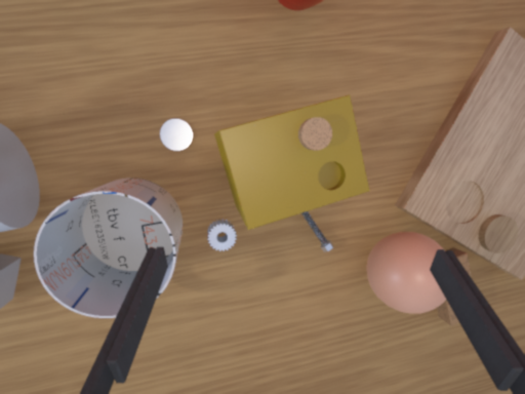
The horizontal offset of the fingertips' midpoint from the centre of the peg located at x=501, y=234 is 9.6 inches.
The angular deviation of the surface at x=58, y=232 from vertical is 0 deg.
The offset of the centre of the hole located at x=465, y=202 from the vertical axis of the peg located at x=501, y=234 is 1.8 inches.
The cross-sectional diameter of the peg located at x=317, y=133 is 0.7 inches.
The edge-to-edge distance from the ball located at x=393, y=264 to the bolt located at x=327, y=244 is 1.2 inches.
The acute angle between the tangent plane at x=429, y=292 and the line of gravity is 80 deg.
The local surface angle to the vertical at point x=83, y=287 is 0 deg.
